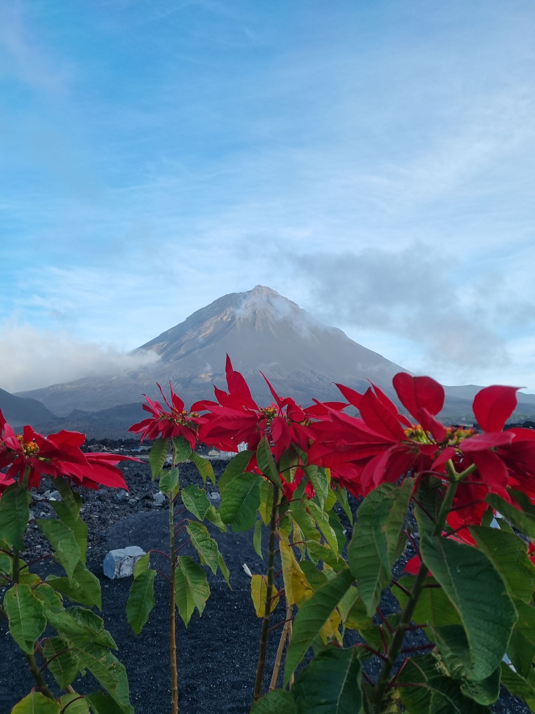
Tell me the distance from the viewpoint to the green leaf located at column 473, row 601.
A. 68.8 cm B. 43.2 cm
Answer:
A
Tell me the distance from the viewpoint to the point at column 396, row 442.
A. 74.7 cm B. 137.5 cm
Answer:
A
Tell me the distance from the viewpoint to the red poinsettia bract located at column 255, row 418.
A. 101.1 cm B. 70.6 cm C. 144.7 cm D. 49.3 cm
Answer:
A
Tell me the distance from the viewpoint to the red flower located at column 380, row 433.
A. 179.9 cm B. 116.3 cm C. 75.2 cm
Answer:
C
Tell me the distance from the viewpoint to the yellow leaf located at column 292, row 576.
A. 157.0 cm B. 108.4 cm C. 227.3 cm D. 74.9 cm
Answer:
B
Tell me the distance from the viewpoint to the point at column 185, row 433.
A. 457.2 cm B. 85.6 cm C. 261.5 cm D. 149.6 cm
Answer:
D
